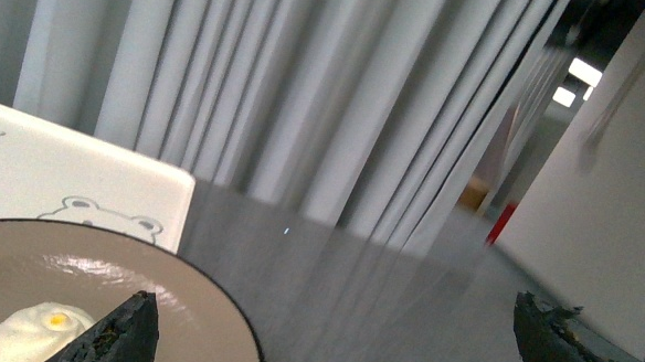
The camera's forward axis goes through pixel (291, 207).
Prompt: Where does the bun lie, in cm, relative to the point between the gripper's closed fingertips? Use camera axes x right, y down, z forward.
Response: (-13.3, 4.2, 10.8)

